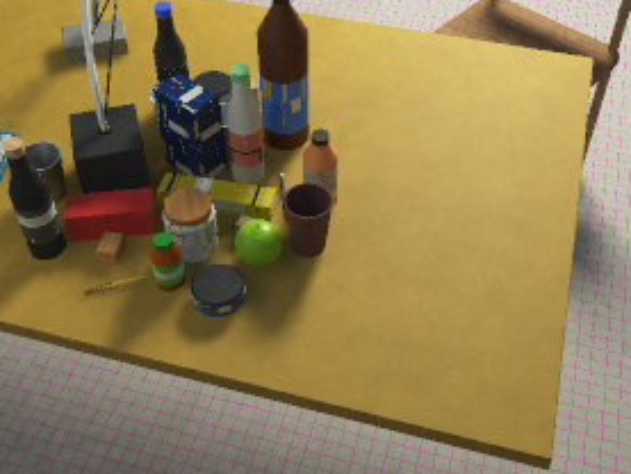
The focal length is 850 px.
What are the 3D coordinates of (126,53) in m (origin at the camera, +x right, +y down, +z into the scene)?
(-0.400, -0.388, 1.791)

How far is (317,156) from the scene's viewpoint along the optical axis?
140.1 cm

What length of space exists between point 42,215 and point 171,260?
8.73 inches

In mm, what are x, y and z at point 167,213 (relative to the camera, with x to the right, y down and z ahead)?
(-234, -38, 1344)

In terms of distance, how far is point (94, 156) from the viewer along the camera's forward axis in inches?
55.81

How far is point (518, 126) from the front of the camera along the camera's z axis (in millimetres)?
1634

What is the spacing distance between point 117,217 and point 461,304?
57.7 centimetres

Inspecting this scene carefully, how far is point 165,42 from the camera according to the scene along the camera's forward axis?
1539 mm

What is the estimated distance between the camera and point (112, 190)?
148.1 cm

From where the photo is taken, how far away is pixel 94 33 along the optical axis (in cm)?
177.5

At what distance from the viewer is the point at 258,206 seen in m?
1.45

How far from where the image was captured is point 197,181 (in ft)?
4.87

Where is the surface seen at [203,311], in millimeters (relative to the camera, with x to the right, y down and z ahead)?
(-174, 114, 1326)

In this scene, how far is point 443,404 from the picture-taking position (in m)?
1.23

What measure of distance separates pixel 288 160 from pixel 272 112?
0.317 feet
